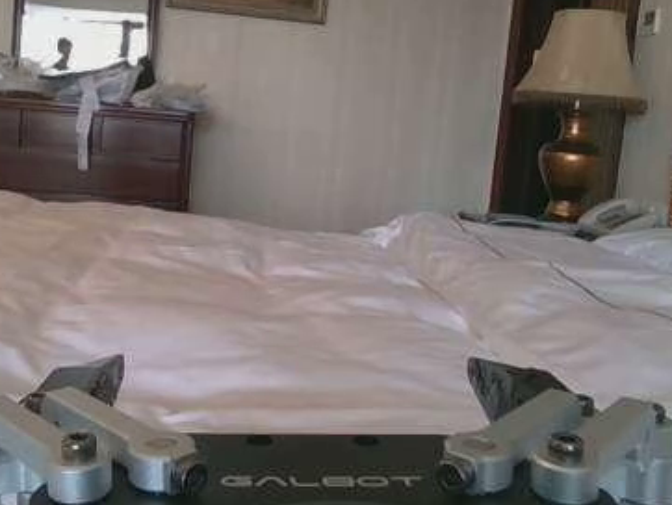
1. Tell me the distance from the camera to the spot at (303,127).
Roughly 3.77m
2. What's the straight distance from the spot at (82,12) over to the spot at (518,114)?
Roughly 2.27m
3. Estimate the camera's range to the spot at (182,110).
Roughly 3.19m
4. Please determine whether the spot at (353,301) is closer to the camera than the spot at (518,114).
Yes
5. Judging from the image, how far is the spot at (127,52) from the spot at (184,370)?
Roughly 3.16m
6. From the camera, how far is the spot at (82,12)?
Roughly 3.45m
